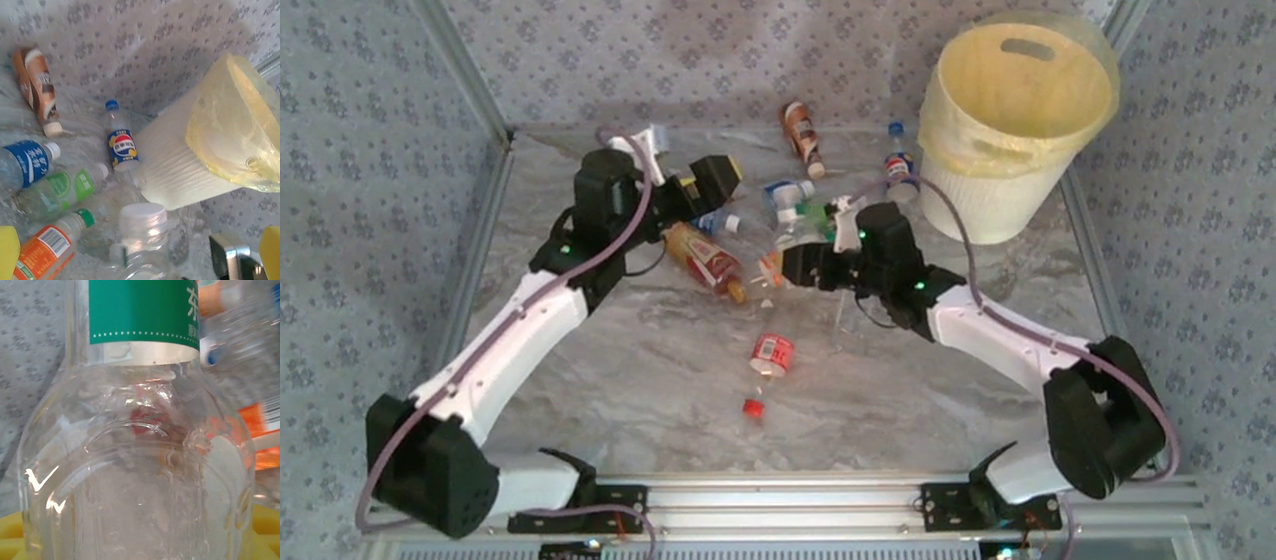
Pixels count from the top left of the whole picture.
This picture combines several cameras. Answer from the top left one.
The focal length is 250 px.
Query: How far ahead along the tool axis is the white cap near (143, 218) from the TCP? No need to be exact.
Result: Along the tool axis, the white cap near (143, 218) sits beyond the tool tip by 9 centimeters.
